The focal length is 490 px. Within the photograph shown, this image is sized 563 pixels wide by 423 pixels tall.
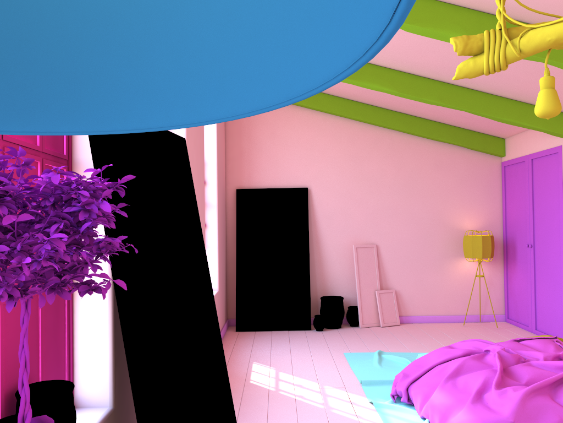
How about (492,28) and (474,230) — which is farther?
(474,230)

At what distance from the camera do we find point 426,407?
389 centimetres

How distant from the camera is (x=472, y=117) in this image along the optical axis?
7143 mm

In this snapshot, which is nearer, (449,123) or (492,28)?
(492,28)

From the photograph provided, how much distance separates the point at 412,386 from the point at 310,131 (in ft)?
15.3

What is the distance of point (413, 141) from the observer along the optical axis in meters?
7.91

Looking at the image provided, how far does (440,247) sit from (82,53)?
7.94 m

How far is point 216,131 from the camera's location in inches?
270

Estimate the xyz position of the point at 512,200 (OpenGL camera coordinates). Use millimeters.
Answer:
(3606, 264, -7624)

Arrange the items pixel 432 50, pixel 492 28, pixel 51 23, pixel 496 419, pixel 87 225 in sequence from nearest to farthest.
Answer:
pixel 51 23
pixel 87 225
pixel 496 419
pixel 492 28
pixel 432 50

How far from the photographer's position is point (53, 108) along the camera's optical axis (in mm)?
477

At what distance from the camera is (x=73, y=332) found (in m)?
2.44

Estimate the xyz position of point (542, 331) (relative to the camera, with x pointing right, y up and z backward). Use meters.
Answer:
(3.64, -1.60, -6.80)

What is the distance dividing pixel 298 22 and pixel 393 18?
135 millimetres

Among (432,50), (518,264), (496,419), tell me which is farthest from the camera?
(518,264)

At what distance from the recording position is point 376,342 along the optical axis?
6619 mm

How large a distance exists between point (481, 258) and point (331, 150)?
2.86 meters

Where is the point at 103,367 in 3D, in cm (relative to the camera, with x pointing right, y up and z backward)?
(-89, -75, -244)

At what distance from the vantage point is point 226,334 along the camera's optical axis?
23.8ft

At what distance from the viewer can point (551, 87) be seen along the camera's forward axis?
6.67 ft

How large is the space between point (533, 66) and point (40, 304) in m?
5.40

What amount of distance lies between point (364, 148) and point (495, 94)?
7.60 feet

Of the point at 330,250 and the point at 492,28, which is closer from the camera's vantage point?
the point at 492,28
